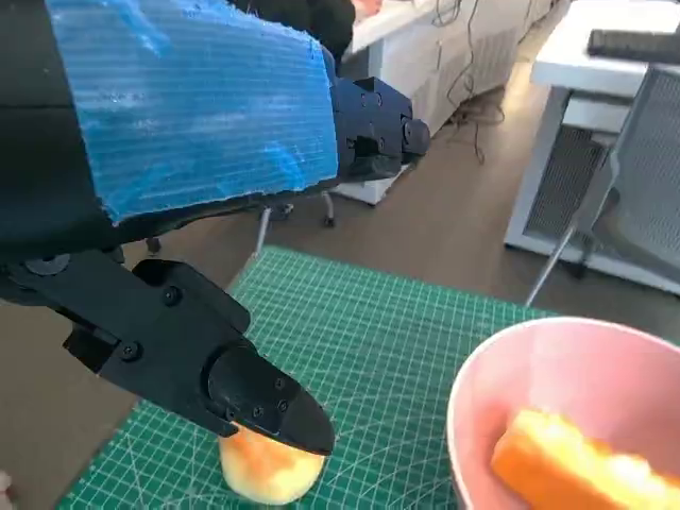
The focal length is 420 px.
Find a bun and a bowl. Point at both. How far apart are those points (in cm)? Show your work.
Bun: pixel (270, 473), depth ≈ 26.4 cm
Bowl: pixel (554, 357), depth ≈ 30.7 cm
Offset in the image plane ≈ 21.3 cm
Depth offset = 30.7 − 26.4 = 4.3 cm
Straight-line distance = √(offset in the image plane² + depth offset²) = √(21.3² + 4.3²) = 21.7 cm
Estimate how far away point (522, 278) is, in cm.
146.7
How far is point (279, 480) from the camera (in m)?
0.26
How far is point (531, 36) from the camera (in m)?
3.43
